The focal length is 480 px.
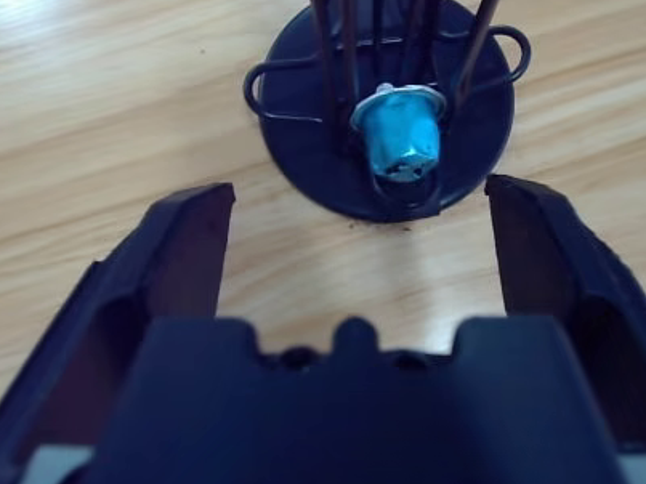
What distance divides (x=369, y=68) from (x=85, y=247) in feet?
0.468

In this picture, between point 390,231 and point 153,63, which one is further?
point 153,63

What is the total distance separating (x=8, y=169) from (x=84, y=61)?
5.8cm

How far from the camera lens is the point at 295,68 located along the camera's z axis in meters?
0.203

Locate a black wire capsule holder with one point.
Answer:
(388, 109)

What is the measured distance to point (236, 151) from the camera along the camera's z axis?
0.690 feet

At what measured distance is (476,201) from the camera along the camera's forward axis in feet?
0.650

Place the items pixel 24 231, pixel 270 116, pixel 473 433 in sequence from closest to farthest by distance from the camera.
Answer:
pixel 473 433 → pixel 270 116 → pixel 24 231

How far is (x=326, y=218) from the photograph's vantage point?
0.203m

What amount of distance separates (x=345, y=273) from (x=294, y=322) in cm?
2.9

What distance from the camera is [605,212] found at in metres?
0.193

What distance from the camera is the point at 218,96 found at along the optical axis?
0.215 meters

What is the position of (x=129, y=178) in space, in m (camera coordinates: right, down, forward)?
(-0.084, -0.028, 0.212)

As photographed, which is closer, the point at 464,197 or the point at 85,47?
the point at 464,197

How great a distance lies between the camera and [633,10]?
0.673 feet

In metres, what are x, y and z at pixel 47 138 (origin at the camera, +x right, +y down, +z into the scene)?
(-0.122, -0.046, 0.218)

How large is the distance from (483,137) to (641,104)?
3.03 inches

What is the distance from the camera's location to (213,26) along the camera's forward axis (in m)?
0.221
